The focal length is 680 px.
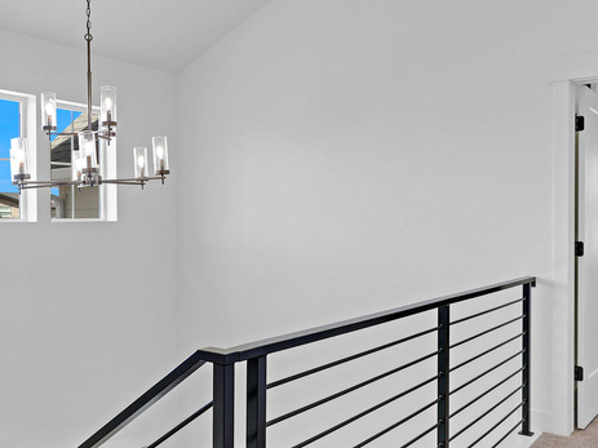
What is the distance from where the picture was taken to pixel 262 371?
1.68 metres

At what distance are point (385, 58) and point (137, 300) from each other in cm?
278

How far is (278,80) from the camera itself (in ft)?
16.9

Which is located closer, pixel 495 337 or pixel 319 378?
pixel 495 337

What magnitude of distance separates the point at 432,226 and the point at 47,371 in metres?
2.93

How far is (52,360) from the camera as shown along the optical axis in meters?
4.92

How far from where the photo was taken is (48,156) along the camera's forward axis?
500 centimetres

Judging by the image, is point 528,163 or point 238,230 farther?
point 238,230

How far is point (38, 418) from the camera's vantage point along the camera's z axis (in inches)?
190

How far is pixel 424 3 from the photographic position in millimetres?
4391

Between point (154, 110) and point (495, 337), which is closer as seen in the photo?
point (495, 337)

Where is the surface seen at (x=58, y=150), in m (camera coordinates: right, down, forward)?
(-1.84, -0.56, 5.09)

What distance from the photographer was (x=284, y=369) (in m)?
5.18

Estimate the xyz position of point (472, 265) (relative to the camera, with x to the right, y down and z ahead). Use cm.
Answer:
(105, 25, 422)

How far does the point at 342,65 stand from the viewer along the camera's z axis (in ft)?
15.6

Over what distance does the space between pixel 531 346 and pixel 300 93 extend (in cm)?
236

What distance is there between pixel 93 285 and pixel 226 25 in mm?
2298

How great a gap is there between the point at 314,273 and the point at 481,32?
1.98 meters

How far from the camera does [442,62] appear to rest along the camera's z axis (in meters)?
4.32

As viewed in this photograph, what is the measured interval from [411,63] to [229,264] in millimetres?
2164

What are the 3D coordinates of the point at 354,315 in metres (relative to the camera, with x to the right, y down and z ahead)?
(0.38, 0.64, 4.79)
